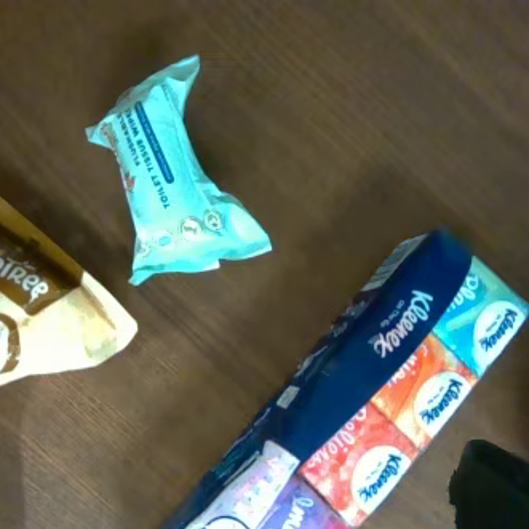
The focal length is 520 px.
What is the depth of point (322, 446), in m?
0.268
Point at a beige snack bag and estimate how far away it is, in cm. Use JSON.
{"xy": [16, 318], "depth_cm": 27.1}
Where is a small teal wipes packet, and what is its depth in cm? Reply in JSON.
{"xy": [197, 230], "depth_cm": 28.2}
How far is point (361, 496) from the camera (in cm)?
26.9
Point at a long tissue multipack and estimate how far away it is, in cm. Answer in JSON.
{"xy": [315, 464], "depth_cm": 26.7}
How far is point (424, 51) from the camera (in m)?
0.366
